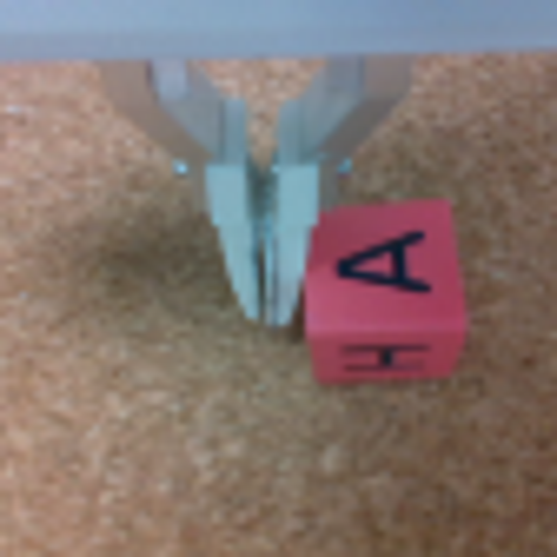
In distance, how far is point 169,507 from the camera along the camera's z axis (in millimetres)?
178

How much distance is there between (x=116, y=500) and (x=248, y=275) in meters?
0.09

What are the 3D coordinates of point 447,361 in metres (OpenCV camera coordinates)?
(0.039, 0.020, 0.167)

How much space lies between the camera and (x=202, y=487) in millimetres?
179

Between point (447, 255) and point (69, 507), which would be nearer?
point (447, 255)

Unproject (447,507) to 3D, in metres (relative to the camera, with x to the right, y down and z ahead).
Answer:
(0.039, 0.055, 0.170)

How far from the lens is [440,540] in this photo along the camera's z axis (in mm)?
167

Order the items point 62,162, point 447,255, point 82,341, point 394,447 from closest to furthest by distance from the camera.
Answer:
point 447,255 < point 394,447 < point 82,341 < point 62,162

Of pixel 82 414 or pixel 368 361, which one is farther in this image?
pixel 82 414

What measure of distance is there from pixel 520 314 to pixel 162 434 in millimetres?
101

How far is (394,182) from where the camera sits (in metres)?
0.21

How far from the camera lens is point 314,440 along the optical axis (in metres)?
0.18

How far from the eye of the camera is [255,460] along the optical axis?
0.591ft

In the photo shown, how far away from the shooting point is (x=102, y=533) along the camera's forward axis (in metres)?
0.18

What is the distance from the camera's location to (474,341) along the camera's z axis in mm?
187

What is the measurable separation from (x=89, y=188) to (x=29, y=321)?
0.05m

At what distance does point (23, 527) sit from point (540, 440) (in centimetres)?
13.2

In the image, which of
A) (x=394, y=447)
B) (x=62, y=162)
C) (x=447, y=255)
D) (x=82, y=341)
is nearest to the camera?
(x=447, y=255)

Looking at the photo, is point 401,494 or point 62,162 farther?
point 62,162

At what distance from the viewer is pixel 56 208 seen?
0.22 meters

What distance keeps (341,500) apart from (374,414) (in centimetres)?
2.3

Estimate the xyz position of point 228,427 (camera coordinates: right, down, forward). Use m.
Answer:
(-0.015, 0.039, 0.185)

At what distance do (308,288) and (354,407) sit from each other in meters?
0.04
